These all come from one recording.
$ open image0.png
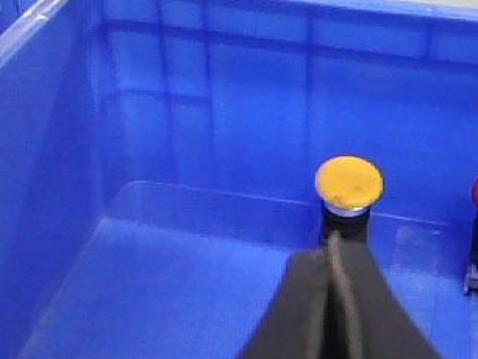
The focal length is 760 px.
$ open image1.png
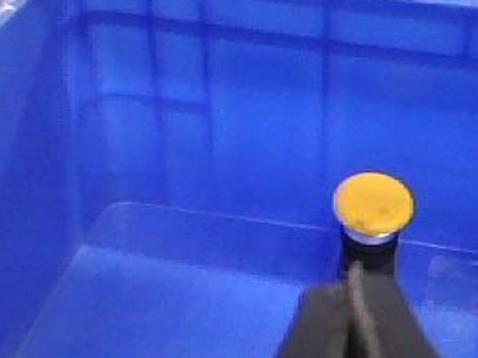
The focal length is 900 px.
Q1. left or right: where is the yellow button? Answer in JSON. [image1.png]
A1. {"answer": "right"}

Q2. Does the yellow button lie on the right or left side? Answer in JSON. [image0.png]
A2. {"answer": "right"}

